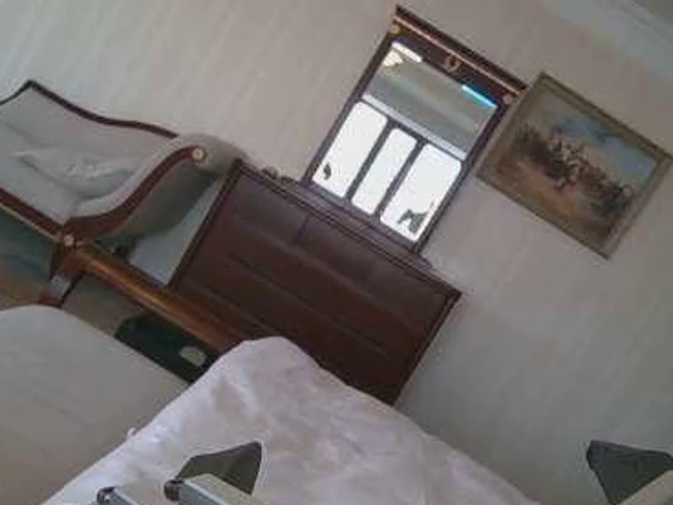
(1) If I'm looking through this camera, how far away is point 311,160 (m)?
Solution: 3.56m.
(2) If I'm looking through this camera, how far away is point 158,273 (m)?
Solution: 3.63m.
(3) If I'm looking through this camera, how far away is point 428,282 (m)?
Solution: 3.13m.
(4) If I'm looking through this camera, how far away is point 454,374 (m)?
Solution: 3.60m.
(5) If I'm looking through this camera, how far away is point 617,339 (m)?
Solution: 3.53m.
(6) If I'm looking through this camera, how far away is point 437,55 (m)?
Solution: 3.46m.
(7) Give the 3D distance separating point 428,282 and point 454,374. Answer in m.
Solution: 0.71m.
